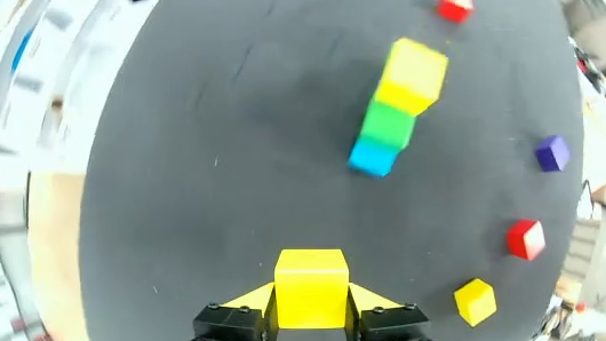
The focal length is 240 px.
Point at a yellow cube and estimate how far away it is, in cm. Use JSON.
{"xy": [311, 284], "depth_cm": 9.7}
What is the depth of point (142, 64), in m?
0.224
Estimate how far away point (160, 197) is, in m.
0.220
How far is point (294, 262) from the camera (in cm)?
10.7
